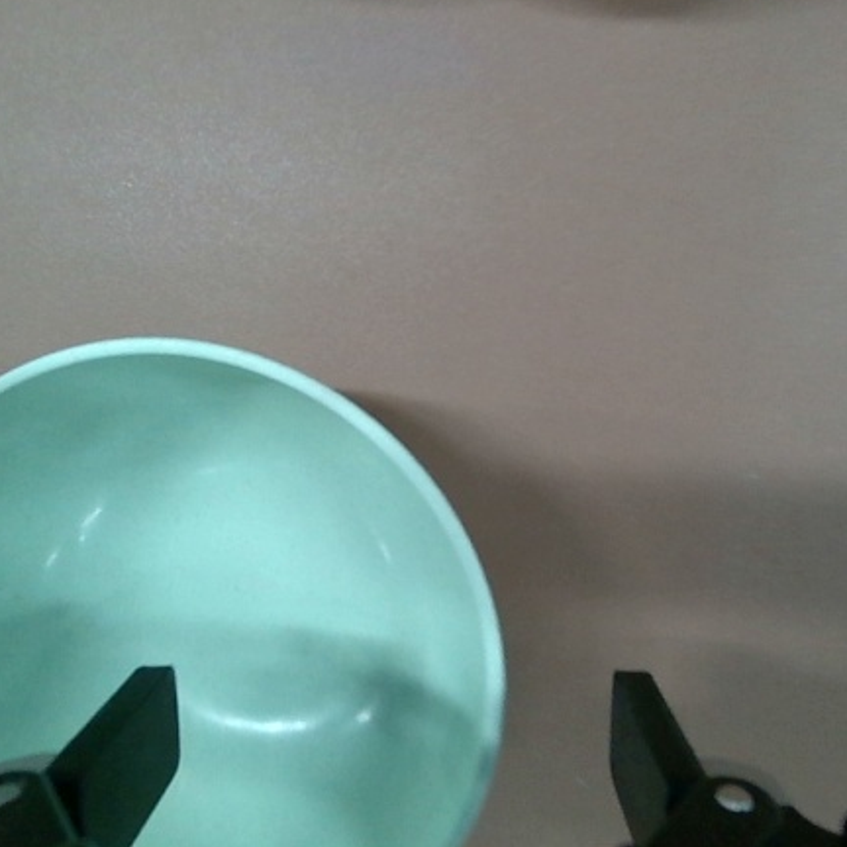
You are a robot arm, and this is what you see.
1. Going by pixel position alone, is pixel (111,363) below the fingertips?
No.
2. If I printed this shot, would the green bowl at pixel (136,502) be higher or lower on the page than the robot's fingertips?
Higher.
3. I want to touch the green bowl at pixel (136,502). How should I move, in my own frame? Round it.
Left: 0.07 m / up: 0.03 m / forward: 0.04 m.
